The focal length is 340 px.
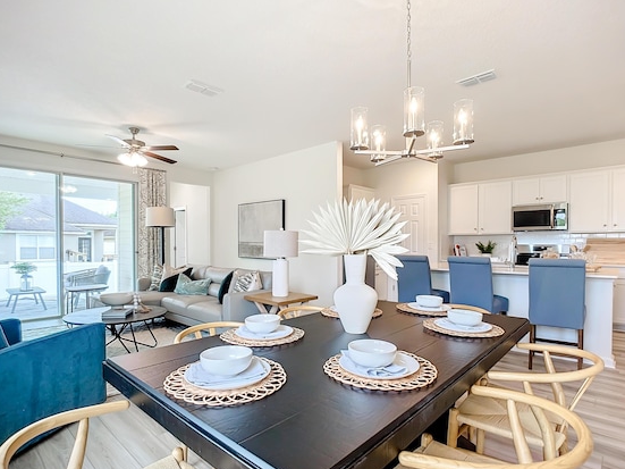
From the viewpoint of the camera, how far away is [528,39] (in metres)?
2.50

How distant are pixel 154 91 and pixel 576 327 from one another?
461cm

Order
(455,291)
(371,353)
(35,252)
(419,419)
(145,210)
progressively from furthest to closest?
1. (145,210)
2. (35,252)
3. (455,291)
4. (371,353)
5. (419,419)

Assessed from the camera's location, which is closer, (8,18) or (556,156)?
(8,18)

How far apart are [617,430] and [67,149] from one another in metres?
7.07

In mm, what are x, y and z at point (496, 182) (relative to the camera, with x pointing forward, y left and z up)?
(5722, -3053, 859)

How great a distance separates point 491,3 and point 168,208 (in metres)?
5.14

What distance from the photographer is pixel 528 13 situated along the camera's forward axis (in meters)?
2.23

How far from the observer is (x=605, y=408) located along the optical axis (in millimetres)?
2485

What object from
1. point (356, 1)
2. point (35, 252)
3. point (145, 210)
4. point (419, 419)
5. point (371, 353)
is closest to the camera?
point (419, 419)

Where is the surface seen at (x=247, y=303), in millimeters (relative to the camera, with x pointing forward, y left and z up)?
(4188, 800, -861)

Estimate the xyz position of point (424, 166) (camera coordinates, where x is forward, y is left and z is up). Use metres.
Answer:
(5.98, -1.95, 1.17)

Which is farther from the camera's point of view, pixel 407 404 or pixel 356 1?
pixel 356 1

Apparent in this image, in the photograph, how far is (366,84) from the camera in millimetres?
3220

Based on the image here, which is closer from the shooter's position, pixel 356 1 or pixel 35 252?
pixel 356 1

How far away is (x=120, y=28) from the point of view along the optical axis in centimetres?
242

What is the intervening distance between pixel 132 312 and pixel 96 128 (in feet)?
8.13

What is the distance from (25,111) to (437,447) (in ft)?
16.6

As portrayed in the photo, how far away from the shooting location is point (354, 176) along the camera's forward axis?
6.61 m

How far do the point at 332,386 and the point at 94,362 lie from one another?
2.04m

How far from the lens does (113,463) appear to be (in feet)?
6.09

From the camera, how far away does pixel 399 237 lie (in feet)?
5.26

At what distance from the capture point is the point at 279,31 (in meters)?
2.42
